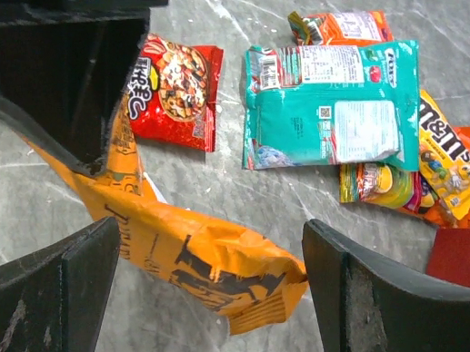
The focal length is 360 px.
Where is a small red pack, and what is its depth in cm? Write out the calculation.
Position in the image: (169, 98)
Endpoints: (165, 140), (183, 45)
Apparent size = sqrt((183 - 165)^2 + (140 - 45)^2) = 97 px
True size: about 9.2 cm
Depth = focal length * true size / apparent size = 360 * 9.2 / 97 = 34.1 cm
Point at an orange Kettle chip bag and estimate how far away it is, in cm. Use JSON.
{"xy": [232, 268], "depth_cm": 16.0}
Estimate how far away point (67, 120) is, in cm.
13.6
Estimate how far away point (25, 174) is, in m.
0.291
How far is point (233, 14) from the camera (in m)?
0.400
